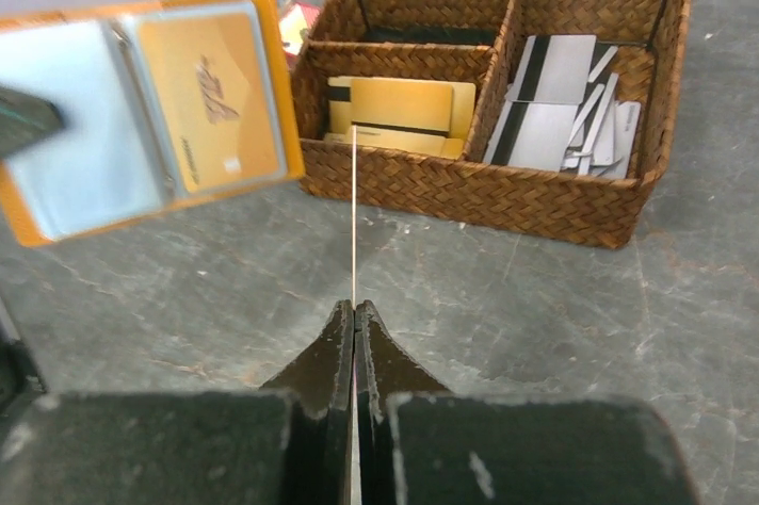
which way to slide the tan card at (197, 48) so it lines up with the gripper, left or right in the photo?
Right
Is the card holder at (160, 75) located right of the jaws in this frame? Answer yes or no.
No
